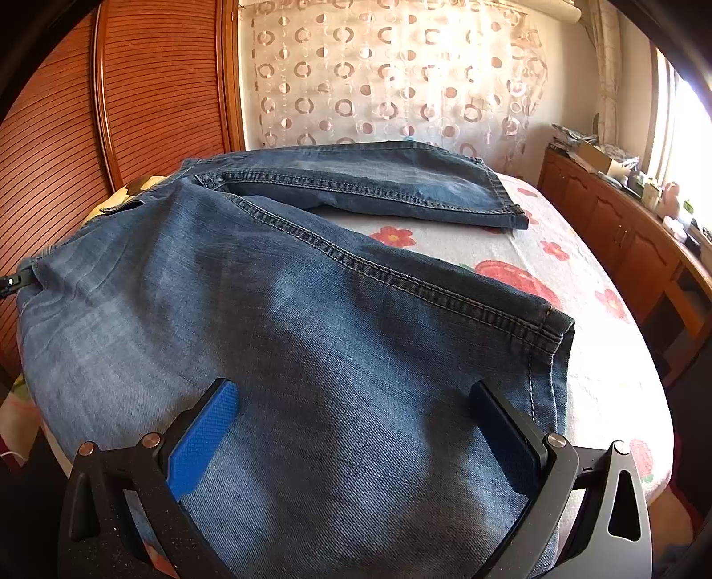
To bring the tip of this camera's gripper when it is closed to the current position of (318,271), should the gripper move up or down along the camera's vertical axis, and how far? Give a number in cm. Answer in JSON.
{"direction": "up", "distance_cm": 5.3}

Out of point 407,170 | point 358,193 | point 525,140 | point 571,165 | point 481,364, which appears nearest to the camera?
point 481,364

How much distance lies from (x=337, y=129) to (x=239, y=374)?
7.045 feet

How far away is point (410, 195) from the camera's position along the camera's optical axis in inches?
7.18

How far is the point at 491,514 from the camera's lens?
63mm

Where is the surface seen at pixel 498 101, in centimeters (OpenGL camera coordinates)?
(99.4, 139.3, -132.6)

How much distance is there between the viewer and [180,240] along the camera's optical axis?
0.457ft

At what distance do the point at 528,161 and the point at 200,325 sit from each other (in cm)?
221.7

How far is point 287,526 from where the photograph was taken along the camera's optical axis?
0.06m

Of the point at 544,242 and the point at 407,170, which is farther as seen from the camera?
the point at 407,170

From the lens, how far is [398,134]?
1.73m

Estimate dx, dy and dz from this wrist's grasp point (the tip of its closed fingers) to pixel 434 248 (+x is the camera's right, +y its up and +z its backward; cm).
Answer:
(5.1, 7.3, -3.8)

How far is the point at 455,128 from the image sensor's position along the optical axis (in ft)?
5.19

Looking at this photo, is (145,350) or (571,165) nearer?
(145,350)

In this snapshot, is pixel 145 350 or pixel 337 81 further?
pixel 337 81

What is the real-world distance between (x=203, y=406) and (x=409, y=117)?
211.5 cm

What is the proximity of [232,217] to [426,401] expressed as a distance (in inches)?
5.51

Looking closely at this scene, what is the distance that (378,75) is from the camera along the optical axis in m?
1.45

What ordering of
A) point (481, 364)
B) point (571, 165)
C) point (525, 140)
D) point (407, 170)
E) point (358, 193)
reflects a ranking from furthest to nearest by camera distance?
1. point (525, 140)
2. point (571, 165)
3. point (407, 170)
4. point (358, 193)
5. point (481, 364)

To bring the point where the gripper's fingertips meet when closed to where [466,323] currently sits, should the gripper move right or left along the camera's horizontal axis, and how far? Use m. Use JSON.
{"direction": "right", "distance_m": 0.046}

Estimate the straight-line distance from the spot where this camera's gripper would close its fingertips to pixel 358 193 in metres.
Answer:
0.12

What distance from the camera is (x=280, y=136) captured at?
6.212 feet

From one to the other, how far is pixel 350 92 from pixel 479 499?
7.148ft

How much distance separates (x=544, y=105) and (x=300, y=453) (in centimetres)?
229.0

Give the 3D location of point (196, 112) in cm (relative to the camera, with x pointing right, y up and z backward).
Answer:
(-66.7, 84.0, -86.3)

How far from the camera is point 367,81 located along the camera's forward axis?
1492mm

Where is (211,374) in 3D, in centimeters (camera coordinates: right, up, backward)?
(-5.4, -2.6, -9.9)
